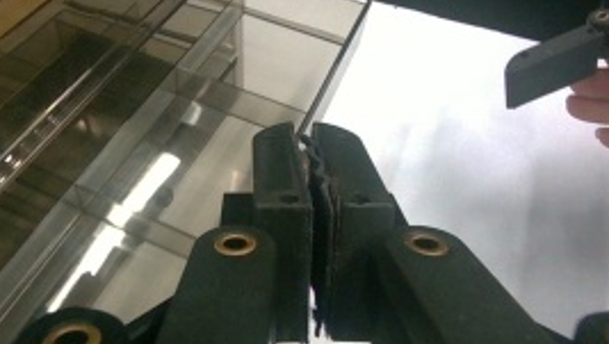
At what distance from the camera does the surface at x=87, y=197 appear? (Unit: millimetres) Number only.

193

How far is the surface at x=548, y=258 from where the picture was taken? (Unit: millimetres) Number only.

276

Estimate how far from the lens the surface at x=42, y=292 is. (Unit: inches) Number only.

7.4

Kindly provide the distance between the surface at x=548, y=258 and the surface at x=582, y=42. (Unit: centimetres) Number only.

11.8

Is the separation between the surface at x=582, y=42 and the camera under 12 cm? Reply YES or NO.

NO

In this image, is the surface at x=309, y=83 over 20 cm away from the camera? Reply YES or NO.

YES

